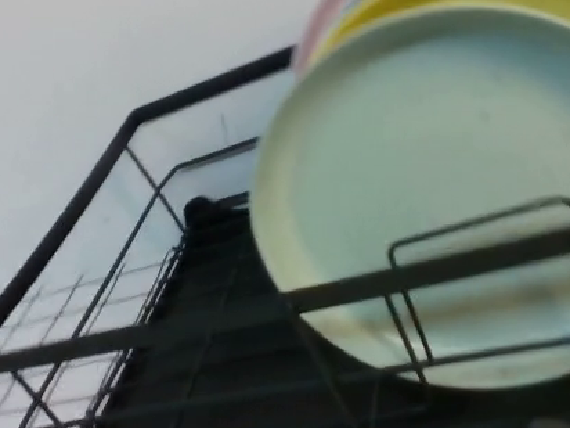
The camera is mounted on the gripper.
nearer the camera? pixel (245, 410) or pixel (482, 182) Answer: pixel (482, 182)
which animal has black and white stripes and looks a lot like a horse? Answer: That's a zebra.
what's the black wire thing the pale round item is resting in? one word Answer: rack
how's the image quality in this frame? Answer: It's soft and a bit blurry, with little detail in the dark areas.
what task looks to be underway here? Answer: loading or unloading a rack
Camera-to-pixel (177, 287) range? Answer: 63.9 centimeters
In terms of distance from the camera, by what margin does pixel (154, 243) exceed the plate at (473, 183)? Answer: 33.5 centimeters
